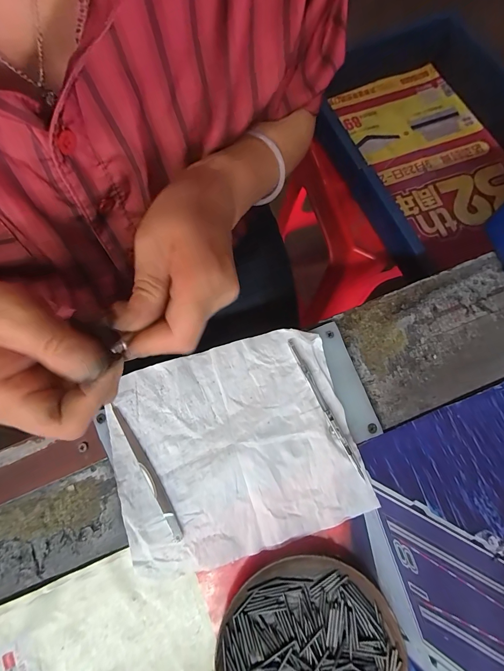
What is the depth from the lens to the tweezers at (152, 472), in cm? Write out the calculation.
Opposite edges: (117, 407), (181, 539)
Actual span across the view ≈ 10.6 cm
Apparent span = sqrt((181 - 117)^2 + (539 - 407)^2) = 147 px
Focal length ≈ 330 px
Depth = focal length * actual span / apparent span = 330 * 10.6 / 147 = 23.8 cm
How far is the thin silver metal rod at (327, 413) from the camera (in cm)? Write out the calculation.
Opposite edges: (288, 340), (361, 477)
Actual span across the view ≈ 11.7 cm
Apparent span = sqrt((361 - 288)^2 + (477 - 340)^2) = 155 px
Depth = focal length * actual span / apparent span = 330 * 11.7 / 155 = 24.9 cm
